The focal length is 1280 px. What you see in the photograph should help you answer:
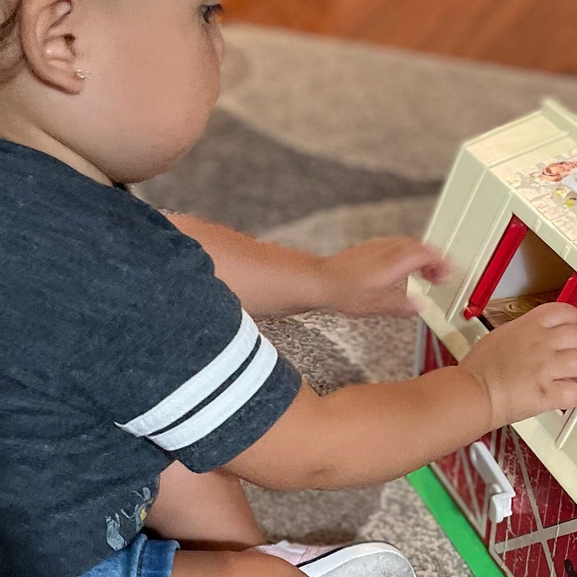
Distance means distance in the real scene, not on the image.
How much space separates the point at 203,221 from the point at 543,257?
0.76 ft

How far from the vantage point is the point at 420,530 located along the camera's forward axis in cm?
89

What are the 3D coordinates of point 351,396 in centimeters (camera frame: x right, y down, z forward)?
(3, 6, 69)

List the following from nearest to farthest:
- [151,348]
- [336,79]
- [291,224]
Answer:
[151,348]
[291,224]
[336,79]

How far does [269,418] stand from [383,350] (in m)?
0.38

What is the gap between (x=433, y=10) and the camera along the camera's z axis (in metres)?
1.84

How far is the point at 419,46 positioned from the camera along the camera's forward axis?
5.66ft

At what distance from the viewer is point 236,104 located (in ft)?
5.01

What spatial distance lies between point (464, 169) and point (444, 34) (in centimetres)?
94

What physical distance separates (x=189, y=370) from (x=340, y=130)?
884 millimetres

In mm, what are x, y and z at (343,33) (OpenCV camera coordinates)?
(75, -346, 1755)

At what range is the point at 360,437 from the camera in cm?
68

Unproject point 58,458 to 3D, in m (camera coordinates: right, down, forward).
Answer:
(-0.11, 0.08, 0.64)

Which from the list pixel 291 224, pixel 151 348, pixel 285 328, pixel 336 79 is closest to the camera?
pixel 151 348

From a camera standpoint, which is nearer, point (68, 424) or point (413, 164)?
point (68, 424)

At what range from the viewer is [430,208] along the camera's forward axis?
4.27 feet

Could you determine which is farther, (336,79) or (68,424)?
(336,79)

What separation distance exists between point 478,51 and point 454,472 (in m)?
0.93

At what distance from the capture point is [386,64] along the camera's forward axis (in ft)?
5.40

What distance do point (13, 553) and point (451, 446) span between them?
0.78ft

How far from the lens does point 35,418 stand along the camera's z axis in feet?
2.07

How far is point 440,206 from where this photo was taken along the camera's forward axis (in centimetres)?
89
